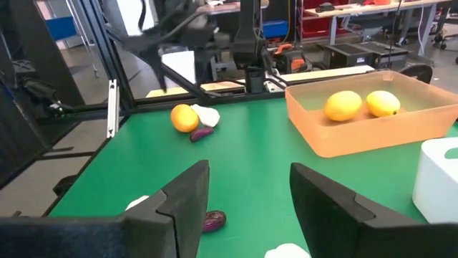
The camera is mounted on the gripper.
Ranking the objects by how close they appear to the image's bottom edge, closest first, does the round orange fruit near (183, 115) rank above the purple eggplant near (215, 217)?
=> No.
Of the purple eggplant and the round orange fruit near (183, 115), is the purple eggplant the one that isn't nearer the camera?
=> No.
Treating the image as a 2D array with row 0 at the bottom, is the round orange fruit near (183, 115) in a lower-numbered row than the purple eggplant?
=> No.
